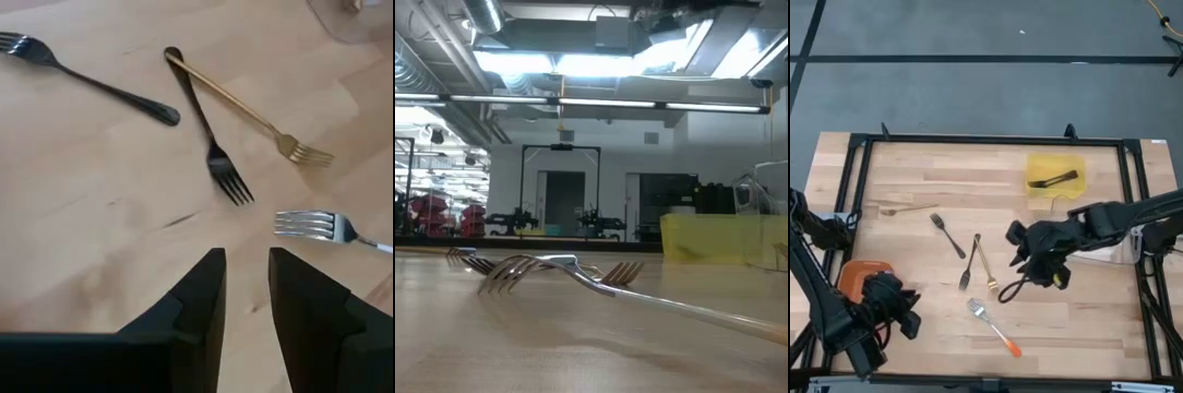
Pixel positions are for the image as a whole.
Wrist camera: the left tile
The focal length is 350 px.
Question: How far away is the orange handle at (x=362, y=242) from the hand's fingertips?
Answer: 9.3 inches in a straight line.

